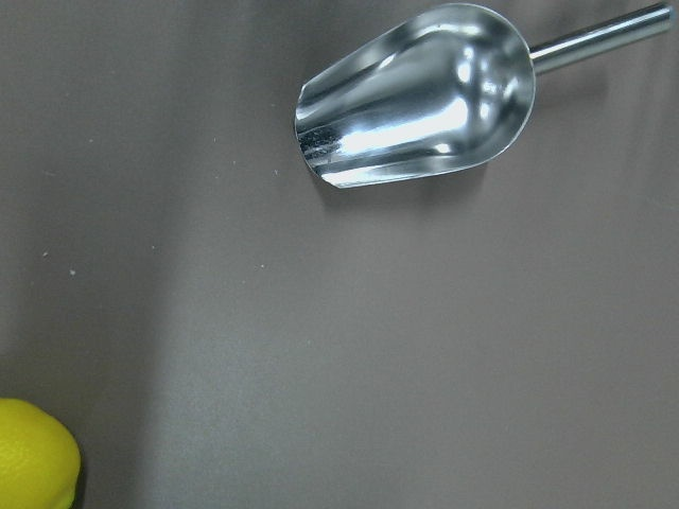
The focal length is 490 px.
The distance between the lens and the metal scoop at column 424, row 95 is 31.3 cm.
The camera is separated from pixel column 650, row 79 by 36.4 cm.
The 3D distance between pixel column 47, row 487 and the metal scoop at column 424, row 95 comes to 32.1 cm.
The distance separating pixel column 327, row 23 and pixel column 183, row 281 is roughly 19.5 cm.
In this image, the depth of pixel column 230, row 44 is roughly 31.5 cm.
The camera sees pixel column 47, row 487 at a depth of 27.4 cm.
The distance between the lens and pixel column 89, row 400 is 32.0 cm.
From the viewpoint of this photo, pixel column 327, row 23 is 32.3 cm away.
